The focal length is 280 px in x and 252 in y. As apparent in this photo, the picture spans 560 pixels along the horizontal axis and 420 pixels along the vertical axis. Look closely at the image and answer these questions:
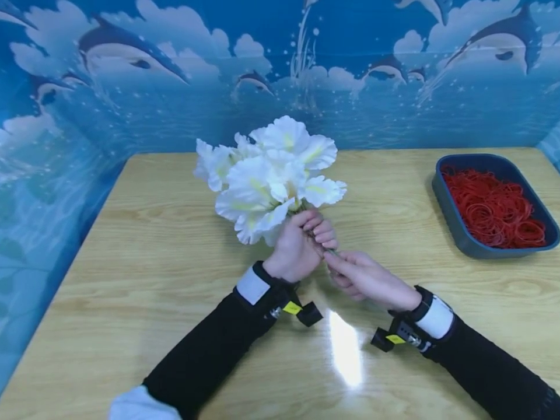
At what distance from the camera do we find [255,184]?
14.03 inches

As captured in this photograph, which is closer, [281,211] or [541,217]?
[281,211]

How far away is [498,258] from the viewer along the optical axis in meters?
0.445

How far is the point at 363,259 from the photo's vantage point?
363mm

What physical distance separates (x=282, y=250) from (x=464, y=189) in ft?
1.271

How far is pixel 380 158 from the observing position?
630 millimetres

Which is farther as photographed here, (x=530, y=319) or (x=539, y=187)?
(x=539, y=187)

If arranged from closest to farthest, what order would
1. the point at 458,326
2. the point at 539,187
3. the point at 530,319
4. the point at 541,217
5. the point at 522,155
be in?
1. the point at 458,326
2. the point at 530,319
3. the point at 541,217
4. the point at 539,187
5. the point at 522,155

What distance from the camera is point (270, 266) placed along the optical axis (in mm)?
346

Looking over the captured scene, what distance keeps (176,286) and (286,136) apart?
1.096 ft

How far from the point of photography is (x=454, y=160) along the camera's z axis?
0.550 metres

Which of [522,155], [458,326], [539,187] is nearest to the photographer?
[458,326]

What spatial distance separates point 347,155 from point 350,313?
400mm

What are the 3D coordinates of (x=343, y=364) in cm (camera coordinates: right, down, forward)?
(9.1, 24.6, 39.0)

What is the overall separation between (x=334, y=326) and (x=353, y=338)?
36 mm

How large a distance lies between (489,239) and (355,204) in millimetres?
255

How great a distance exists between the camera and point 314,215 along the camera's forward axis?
389 mm

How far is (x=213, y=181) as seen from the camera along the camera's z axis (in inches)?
14.19

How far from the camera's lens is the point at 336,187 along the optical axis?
0.394 metres

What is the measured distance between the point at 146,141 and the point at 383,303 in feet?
2.018

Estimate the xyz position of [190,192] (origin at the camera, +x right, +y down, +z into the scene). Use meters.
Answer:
(-0.188, -0.041, 0.622)

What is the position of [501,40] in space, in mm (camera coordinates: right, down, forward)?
(342, -292, 389)

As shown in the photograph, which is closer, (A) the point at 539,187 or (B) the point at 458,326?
(B) the point at 458,326
